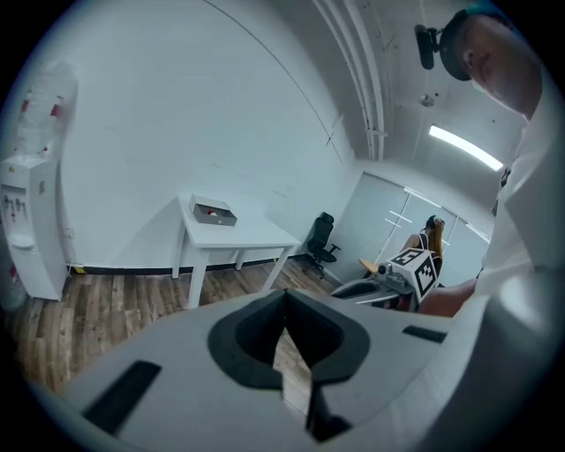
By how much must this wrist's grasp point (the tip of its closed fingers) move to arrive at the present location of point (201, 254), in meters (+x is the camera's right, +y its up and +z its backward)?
(-0.378, -0.082, -0.428)

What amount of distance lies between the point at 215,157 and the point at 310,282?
206.5 centimetres

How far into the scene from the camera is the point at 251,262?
162.2cm

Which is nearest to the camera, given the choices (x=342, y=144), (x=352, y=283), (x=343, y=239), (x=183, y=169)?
(x=352, y=283)

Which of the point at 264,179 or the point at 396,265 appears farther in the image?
the point at 264,179

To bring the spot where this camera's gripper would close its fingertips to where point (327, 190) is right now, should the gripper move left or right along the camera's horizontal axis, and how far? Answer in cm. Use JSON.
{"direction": "right", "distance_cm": 76.9}

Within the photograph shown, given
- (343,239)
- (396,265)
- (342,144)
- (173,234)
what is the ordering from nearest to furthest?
1. (396,265)
2. (173,234)
3. (342,144)
4. (343,239)

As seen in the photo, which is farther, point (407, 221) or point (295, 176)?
point (407, 221)

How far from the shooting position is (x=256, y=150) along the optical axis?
1043 millimetres

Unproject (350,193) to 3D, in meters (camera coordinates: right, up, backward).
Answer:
(1.454, 0.684, -2.703)

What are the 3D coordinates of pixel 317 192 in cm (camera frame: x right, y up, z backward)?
(53.9, 52.7, -206.0)

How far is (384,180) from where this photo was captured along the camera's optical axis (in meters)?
2.336

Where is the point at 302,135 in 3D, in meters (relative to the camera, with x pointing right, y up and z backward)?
(0.208, 0.998, -1.313)

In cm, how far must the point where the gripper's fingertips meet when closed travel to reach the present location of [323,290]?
225.0

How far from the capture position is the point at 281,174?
53.94 inches

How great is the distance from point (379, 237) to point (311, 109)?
2.456 m

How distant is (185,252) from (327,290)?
2.115 metres

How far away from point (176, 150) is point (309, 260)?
9.142 feet

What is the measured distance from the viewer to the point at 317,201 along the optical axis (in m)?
2.191

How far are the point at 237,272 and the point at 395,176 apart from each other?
3361mm

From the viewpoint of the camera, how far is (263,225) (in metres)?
1.076

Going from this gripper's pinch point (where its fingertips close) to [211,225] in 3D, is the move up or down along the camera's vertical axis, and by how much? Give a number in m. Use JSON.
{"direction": "up", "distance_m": 0.050}

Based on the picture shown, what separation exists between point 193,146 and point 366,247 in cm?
296.6

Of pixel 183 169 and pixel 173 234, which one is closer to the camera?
pixel 183 169

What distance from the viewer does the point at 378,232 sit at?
2304 mm

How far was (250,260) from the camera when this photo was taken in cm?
159.7

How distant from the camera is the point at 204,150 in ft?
2.504
